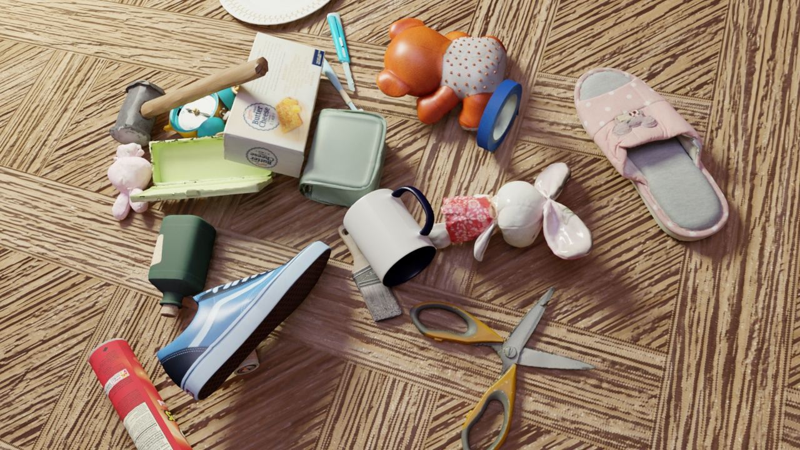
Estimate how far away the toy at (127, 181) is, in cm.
84.6
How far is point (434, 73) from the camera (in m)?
0.765
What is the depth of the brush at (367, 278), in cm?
74.5
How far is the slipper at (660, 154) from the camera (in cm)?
72.7
